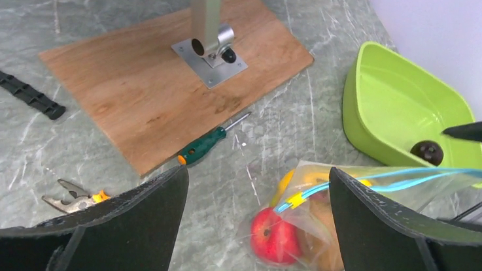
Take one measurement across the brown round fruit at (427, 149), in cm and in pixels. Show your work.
Physical span: about 5.7 cm
Opposite edges: (416, 144), (442, 157)
Apparent span = sqrt((442 - 416)^2 + (157 - 144)^2) = 29 px
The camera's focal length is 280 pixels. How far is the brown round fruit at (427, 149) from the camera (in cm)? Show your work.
Depth = focal length * physical span / apparent span = 280 * 5.7 / 29 = 55.0 cm
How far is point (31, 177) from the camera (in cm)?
32.7
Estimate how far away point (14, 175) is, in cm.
32.2
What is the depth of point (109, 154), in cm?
37.5
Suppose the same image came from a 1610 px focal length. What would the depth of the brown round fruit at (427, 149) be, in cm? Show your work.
Depth = focal length * physical span / apparent span = 1610 * 5.7 / 29 = 316.4 cm
